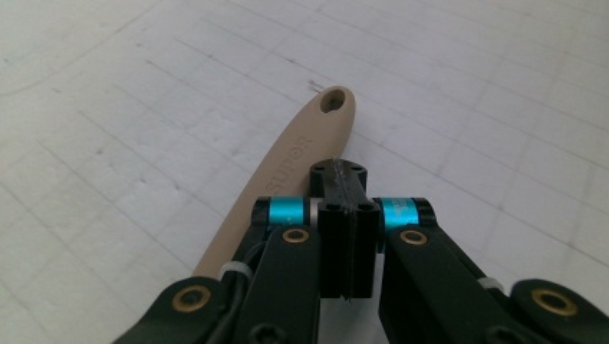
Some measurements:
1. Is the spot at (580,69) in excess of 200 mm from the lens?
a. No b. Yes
a. No
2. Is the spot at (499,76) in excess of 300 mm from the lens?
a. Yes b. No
b. No
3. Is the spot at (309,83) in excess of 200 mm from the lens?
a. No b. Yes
a. No
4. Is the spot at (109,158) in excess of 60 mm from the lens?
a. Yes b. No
a. Yes
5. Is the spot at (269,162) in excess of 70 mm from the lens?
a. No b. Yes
b. Yes
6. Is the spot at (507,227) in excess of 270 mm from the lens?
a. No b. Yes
a. No
